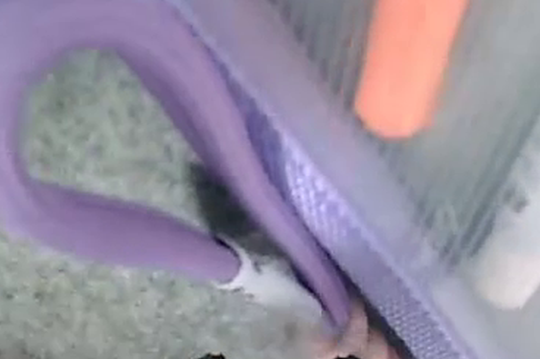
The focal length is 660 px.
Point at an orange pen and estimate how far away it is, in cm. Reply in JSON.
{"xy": [423, 28], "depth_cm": 9.4}
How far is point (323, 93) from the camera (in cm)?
10.6
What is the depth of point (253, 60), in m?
0.100
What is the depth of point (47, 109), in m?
0.117
